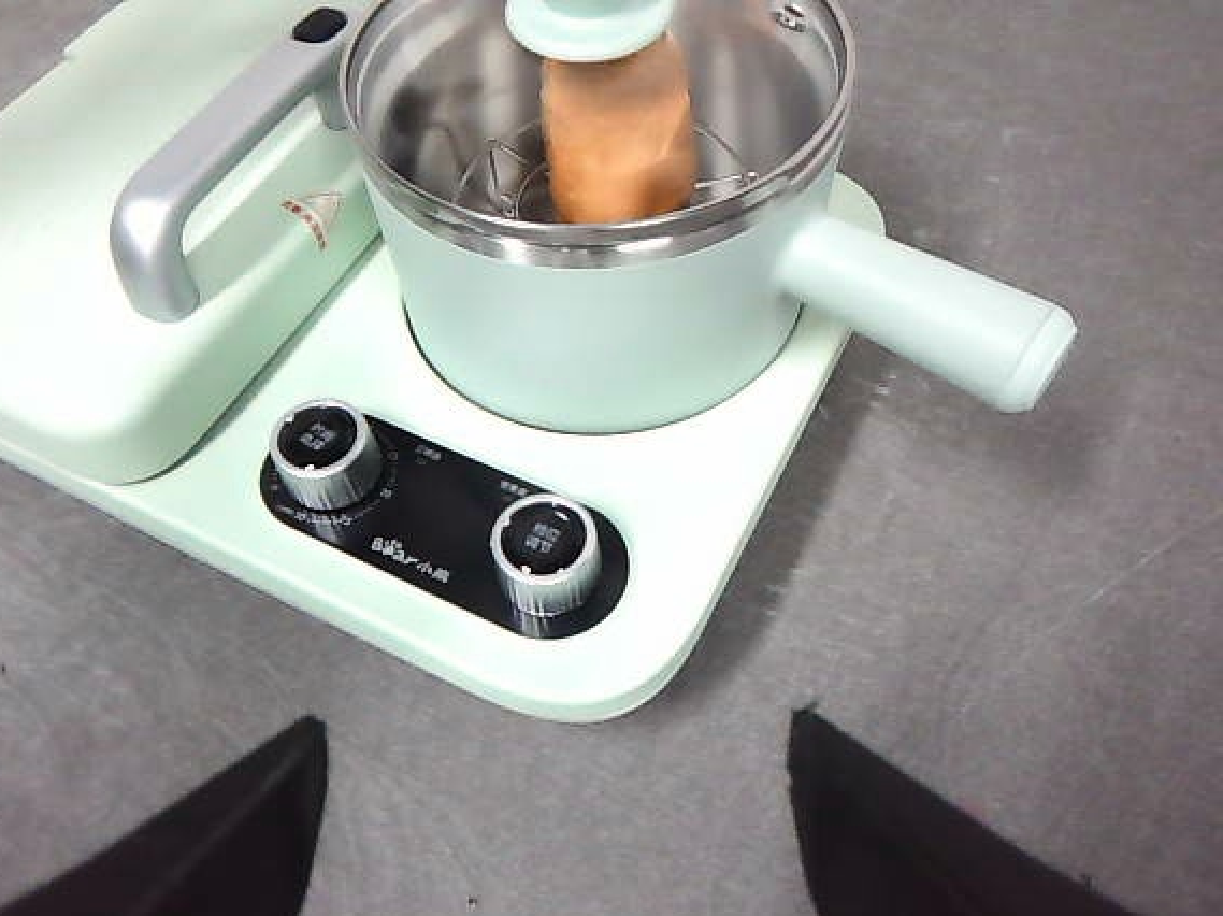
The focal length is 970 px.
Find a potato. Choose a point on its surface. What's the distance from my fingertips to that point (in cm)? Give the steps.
Where the fingertips would meet: pixel (559, 745), depth ≈ 12.3 cm
Potato: pixel (617, 132), depth ≈ 29.7 cm
Ahead = object depth - fingertip depth = 29.7 - 12.3 = 17.4 cm
Right of the fingertips ≈ 1.9 cm
Down from the fingertips ≈ -14.6 cm
Straight-line distance = √(ahead² + right² + down²) = √(17.4² + 1.9² + (-14.6)²) = 22.8 cm
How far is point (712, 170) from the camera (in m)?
0.36
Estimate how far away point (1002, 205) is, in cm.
46.1
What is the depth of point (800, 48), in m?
0.32
